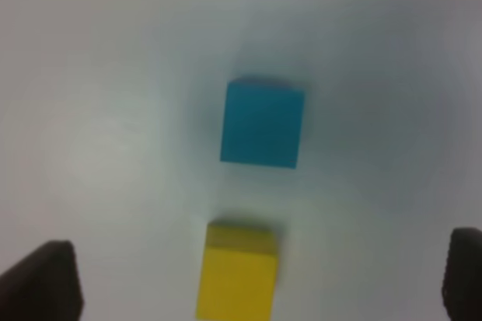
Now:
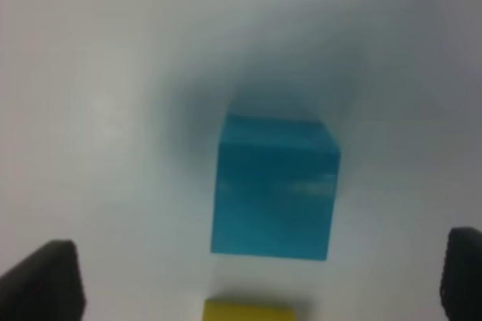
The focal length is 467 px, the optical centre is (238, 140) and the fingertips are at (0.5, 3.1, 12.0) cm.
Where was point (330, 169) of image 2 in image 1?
[298, 103]
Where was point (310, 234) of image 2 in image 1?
[285, 147]
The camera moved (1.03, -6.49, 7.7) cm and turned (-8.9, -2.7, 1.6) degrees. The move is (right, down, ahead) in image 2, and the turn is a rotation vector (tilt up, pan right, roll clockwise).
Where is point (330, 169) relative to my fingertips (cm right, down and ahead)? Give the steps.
Match in image 1: (298, 103)
Lens distortion: small
Corrected for the turn = (298, 103) rotated by (8.9, 2.7, -1.6) degrees = (320, 26)
Parallax in y = 26 - 169 = -143 px
Pixels from centre = 26 - 140 = -114 px
Depth = (focal length * move down - pixels from centre * move ahead) / parallax = (467 * (-6.49) - (-114) * 7.7) / (-143) = (-3030.83 - (-877.8)) / (-143) = -2153.03 / (-143) = 15.1 cm
Right of the camera = (x - centre x) * depth / focal length = (330 - 238) * 15.1 / 467 = 3.0 cm
Down from the camera = (y - centre y) * depth / focal length = (169 - 140) * 15.1 / 467 = 0.9 cm
From the fingertips = (right, down, depth) - fingertips = (3.0, 0.9, 15.1) - (0.5, 3.1, 12.0) = (2.5, -2.2, 3.1) cm
Between the fingers? no
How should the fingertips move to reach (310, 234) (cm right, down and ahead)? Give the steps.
Match in image 1: (285, 147)
Lens distortion: small
Corrected for the turn = (285, 147) rotated by (8.9, 2.7, -1.6) degrees = (307, 72)
Parallax in y = 72 - 234 = -162 px
Pixels from centre = 72 - 140 = -68 px
Depth = (focal length * move down - pixels from centre * move ahead) / parallax = (467 * (-6.49) - (-68) * 7.7) / (-162) = (-3030.83 - (-523.6)) / (-162) = -2507.23 / (-162) = 15.5 cm
Right of the camera = (x - centre x) * depth / focal length = (310 - 238) * 15.5 / 467 = 2.4 cm
Down from the camera = (y - centre y) * depth / focal length = (234 - 140) * 15.5 / 467 = 3.1 cm
From the fingertips = (right, down, depth) - fingertips = (2.4, 3.1, 15.5) - (0.5, 3.1, 12.0) = (1.9, 0.0, 3.5) cm
Between the fingers? no
